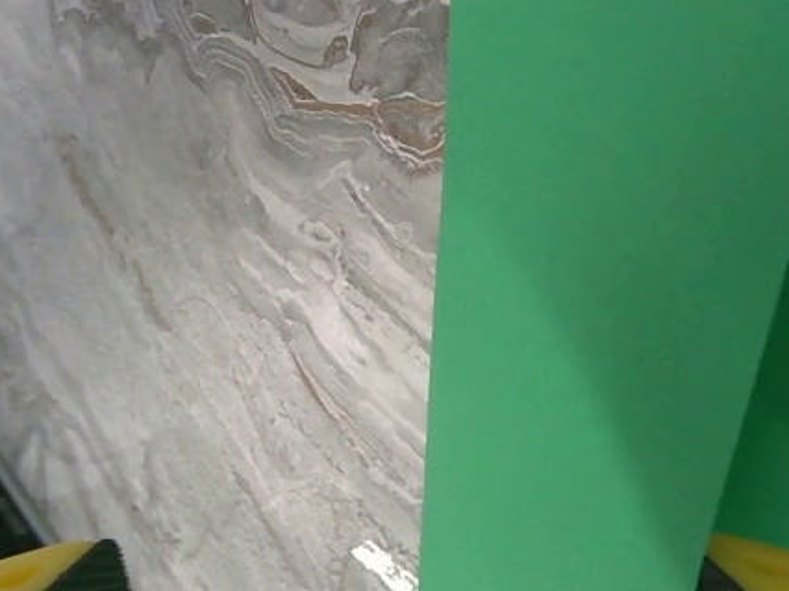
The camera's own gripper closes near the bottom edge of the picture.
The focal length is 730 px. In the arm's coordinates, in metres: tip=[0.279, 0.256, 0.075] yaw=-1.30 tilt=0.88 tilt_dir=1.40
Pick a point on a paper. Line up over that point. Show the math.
Paper: pixel (638, 314)
Where the gripper would land: (632, 454)
Offset right in the picture: about 0.025 m
Offset up in the picture: about 0.034 m
Picture right, in the arm's axes = (cos(yaw), sin(yaw)) = (cos(-1.30), sin(-1.30)) = (0.267, -0.964)
Picture up, in the arm's axes = (-sin(yaw), cos(yaw)) = (0.964, 0.267)
Move = offset right * picture right + offset up * picture up = 0.025 * (0.267, -0.964) + 0.034 * (0.964, 0.267) = (0.039, -0.015) m
New position = tip + move = (0.279, 0.256) + (0.039, -0.015) = (0.318, 0.241) m
Distance to move = sqrt(0.039^2 + (-0.015)^2) = 0.042 m
Lined up before the move (within 0.02 m)? 0.042 >= 0.02, so no
